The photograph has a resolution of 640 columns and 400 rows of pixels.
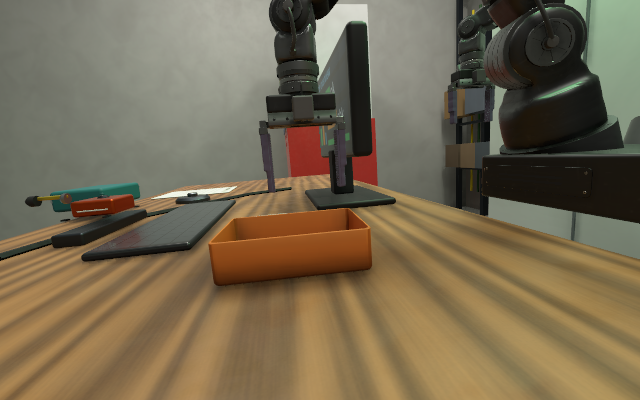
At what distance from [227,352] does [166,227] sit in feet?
1.446

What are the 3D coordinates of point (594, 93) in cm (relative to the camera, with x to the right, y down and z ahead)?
(40.0, -15.5, 40.8)

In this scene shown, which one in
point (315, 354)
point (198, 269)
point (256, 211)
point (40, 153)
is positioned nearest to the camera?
point (315, 354)

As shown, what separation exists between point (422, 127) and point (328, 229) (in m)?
4.016

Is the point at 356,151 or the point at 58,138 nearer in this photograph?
the point at 356,151

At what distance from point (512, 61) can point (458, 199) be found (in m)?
4.070

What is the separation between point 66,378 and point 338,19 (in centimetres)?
291.6

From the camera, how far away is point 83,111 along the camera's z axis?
132.95 inches

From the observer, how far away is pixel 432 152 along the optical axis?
4094 mm

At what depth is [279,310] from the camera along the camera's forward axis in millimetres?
250

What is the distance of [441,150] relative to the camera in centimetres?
410.9

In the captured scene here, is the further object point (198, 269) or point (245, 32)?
point (245, 32)

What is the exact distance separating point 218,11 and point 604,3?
3.754 metres

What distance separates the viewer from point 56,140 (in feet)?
11.089

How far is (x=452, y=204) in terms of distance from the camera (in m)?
4.261

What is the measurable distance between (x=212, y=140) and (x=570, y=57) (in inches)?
146.53

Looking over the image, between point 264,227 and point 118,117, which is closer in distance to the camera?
point 264,227

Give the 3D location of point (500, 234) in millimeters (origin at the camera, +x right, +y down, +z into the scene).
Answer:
(265, 51, 410)

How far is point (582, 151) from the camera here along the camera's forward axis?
0.414 m

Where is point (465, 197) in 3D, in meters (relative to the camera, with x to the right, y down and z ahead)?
(2.226, -0.038, 4.275)

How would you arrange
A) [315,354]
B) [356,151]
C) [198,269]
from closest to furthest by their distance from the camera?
[315,354] → [198,269] → [356,151]

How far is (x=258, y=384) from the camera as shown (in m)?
0.169

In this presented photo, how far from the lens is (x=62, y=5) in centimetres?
319.5
